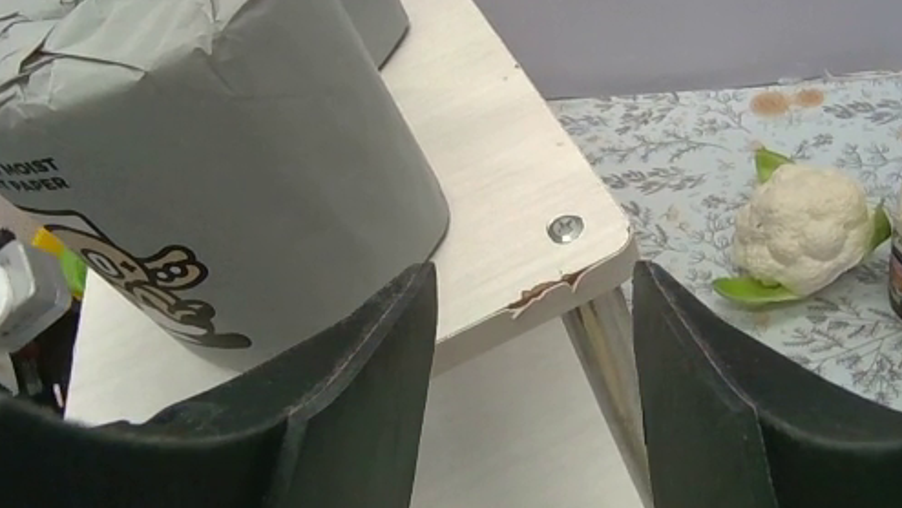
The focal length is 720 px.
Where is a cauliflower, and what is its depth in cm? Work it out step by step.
Pixel: (804, 229)
Edges: (760, 278), (852, 177)
Span in pixels = sqrt((852 - 760)^2 + (278 - 177)^2) = 137 px
Physical span ≈ 10.5 cm
Distance from the camera = focal length * physical span / span in pixels = 720 * 10.5 / 137 = 55.2 cm
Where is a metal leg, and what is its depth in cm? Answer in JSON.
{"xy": [601, 324], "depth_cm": 25.5}
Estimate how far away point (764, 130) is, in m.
0.732
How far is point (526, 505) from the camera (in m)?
0.463
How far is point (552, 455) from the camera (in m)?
0.483
